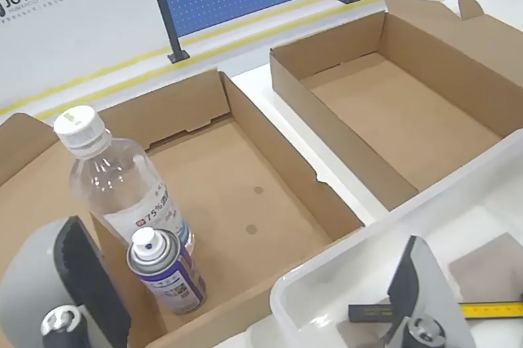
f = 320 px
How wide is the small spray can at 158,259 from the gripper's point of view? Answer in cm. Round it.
Approximately 4 cm.
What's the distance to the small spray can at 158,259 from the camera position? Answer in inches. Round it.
Approximately 9 in.
